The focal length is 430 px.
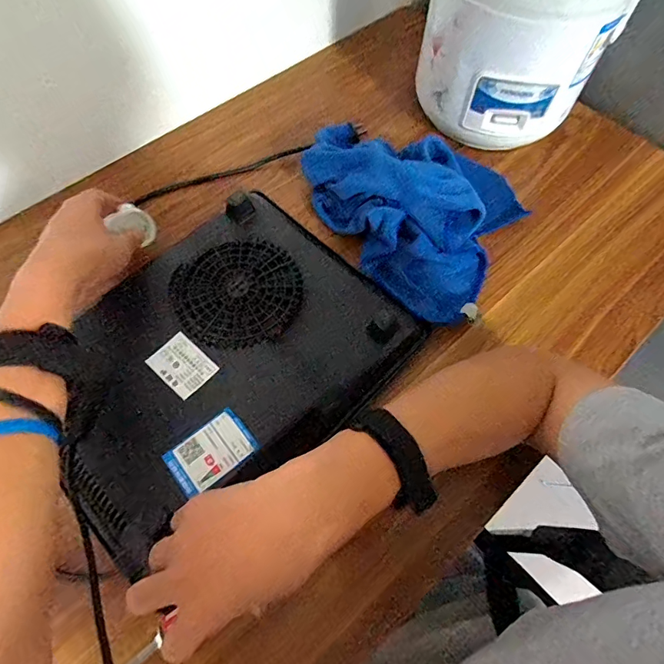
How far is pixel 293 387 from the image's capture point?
39.9 centimetres

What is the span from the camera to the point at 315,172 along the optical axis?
498mm

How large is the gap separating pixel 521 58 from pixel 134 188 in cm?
47.4

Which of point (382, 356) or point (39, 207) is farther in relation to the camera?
point (39, 207)

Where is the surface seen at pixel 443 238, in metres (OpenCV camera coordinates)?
(0.120, -0.100, 0.467)

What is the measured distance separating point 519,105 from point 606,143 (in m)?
0.240

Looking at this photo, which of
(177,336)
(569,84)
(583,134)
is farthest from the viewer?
(583,134)

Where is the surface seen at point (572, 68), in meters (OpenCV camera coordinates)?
(0.264, -0.289, 0.476)

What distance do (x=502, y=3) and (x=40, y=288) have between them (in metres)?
0.494

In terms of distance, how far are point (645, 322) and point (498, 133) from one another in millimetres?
318

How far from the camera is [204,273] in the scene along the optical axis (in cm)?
43.1

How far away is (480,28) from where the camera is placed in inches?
17.68

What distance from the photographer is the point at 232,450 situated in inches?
13.90

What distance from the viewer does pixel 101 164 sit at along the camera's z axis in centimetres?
57.0

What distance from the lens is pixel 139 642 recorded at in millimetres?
352

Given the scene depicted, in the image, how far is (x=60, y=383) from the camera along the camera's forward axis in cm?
29.1

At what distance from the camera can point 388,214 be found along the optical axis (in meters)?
0.466

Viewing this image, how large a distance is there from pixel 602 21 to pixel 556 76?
0.058 meters

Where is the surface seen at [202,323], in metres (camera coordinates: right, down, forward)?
(-0.121, -0.008, 0.406)

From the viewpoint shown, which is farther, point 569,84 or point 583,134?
point 583,134

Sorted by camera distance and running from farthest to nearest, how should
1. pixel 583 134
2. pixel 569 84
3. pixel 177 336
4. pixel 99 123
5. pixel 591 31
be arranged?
1. pixel 583 134
2. pixel 99 123
3. pixel 569 84
4. pixel 591 31
5. pixel 177 336

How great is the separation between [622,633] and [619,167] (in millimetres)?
641
